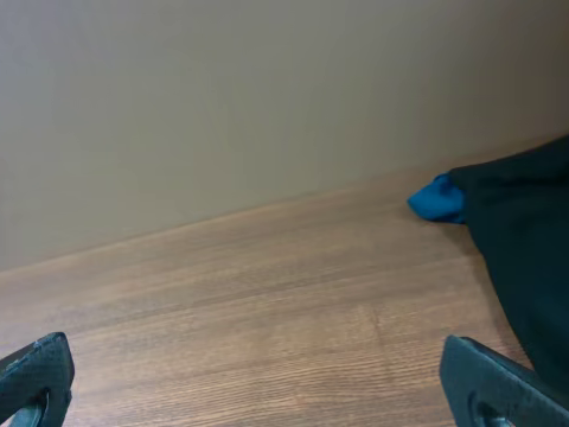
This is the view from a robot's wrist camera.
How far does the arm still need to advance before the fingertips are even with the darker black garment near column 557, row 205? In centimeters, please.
27.5 centimeters
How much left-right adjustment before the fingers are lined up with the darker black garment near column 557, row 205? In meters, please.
right by 0.286 meters
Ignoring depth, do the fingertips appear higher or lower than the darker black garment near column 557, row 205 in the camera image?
lower
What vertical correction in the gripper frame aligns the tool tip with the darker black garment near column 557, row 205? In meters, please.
down by 0.079 meters
